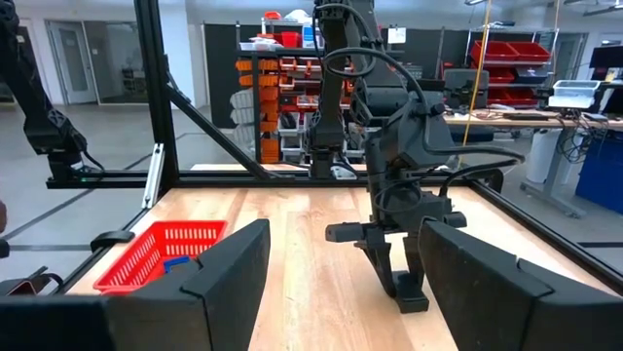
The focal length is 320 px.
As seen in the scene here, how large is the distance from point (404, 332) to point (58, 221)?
8.979 feet

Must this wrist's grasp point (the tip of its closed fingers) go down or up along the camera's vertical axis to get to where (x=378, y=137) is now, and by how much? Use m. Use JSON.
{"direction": "up", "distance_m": 0.066}

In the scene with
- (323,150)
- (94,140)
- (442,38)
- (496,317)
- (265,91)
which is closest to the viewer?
(496,317)

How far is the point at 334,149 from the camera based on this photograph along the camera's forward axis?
0.748 meters

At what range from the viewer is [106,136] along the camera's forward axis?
3807 millimetres

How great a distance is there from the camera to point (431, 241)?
95 mm

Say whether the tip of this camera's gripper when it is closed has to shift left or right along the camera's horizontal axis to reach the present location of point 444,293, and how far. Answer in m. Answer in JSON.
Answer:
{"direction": "right", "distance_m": 0.027}

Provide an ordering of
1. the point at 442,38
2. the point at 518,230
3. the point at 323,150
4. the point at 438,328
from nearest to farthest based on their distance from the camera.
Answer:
the point at 438,328 → the point at 518,230 → the point at 323,150 → the point at 442,38

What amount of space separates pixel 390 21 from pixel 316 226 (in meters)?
4.656

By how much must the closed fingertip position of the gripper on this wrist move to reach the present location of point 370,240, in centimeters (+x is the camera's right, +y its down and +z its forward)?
(6.0, 5.8, 27.6)

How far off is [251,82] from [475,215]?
7.314 feet

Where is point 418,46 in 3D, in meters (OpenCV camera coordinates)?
(1.502, -1.870, 4.483)

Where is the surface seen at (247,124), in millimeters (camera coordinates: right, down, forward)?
(-570, -463, 2757)

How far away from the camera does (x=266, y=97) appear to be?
2569 mm

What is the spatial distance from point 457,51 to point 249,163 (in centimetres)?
477.8

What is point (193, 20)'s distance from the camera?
4.434 metres

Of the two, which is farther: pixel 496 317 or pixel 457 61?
pixel 457 61

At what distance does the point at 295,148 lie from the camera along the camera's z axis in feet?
8.323

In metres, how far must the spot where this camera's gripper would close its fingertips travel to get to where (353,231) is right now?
0.280

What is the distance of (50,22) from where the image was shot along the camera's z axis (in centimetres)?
452.8

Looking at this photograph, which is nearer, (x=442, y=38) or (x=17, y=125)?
(x=442, y=38)

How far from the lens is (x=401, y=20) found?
447.6 centimetres

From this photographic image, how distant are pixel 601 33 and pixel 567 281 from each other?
21.081 ft

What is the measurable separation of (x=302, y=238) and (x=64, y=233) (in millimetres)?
2303

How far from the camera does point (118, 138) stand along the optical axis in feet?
12.100

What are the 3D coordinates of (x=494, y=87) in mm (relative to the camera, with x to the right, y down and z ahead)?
(2469, -1227, 4268)

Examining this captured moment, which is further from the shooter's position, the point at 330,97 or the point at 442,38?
the point at 442,38
